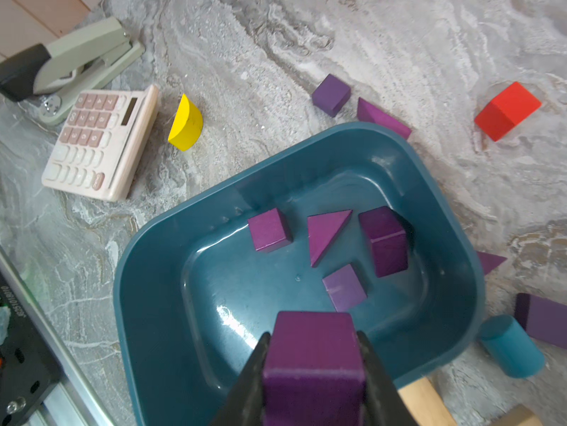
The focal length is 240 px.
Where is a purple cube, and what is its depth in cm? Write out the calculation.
Pixel: (313, 370)
Opposite edges: (263, 368), (363, 368)
Size in pixels = 363 - 263 = 100 px
True size ≈ 3.0 cm
Depth = focal length · true size / size in pixels = 240 · 3.0 / 100 = 7.2 cm
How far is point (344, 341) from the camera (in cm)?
8.0
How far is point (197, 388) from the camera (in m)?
0.201
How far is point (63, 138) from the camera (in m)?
0.281
